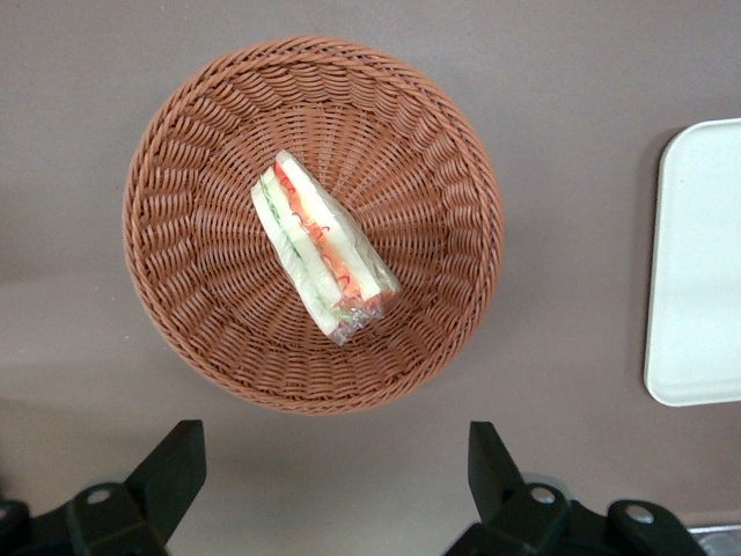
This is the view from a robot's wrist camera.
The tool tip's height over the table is 9.9 inches.
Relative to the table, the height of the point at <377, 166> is 0.7 inches.
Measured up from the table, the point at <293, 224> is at 3.1 inches.
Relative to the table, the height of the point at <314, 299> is 4.6 inches.
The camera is 15.6 inches above the table.
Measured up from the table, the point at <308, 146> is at 0.6 inches.
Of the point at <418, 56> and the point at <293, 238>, the point at <418, 56> is lower.
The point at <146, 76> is 0.0 inches above the table.
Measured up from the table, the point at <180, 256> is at 0.8 inches.
